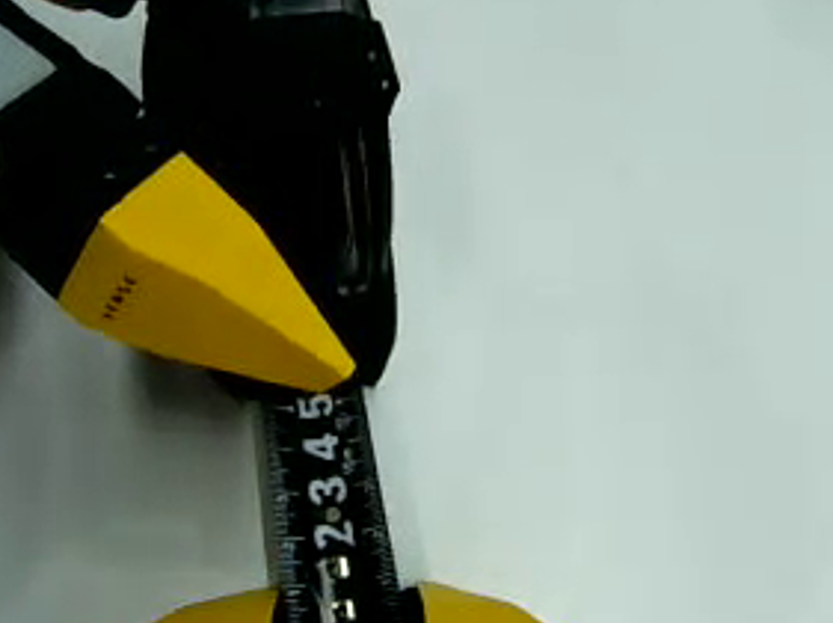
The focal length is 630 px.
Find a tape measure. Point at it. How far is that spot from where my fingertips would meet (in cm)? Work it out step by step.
Where the fingertips would meet: pixel (366, 567), depth ≈ 12.5 cm
Tape measure: pixel (336, 582), depth ≈ 10.7 cm
Forward = object depth - fingertip depth = 10.7 - 12.5 = -1.8 cm
Right of the fingertips ≈ -0.6 cm
Down from the fingertips ≈ -0.6 cm
Straight-line distance = √(forward² + right² + down²) = √((-1.8)² + (-0.6)² + (-0.6)²) = 2.0 cm
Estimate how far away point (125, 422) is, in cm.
15.1
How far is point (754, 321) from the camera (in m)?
0.155
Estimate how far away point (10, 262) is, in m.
0.181
